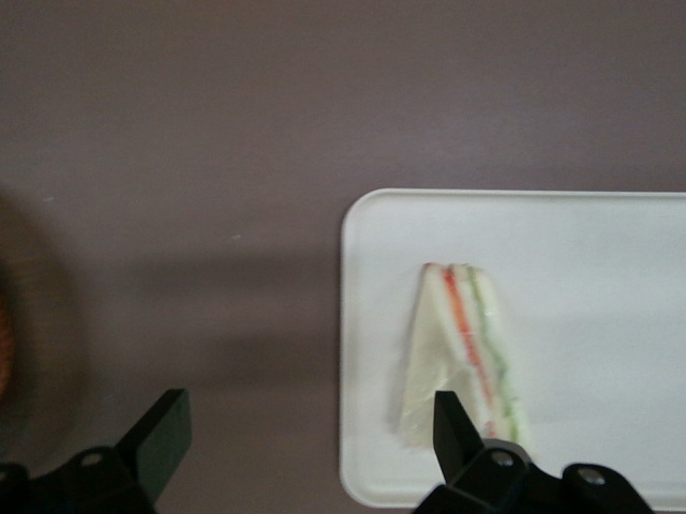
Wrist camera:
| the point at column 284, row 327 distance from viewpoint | 34.3 centimetres |
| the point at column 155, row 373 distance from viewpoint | 34.8 centimetres |
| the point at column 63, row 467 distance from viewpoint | 10.2 centimetres |
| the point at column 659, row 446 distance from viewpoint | 35.5 centimetres |
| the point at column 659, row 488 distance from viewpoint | 36.0 centimetres |
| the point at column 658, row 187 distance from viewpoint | 32.8 centimetres |
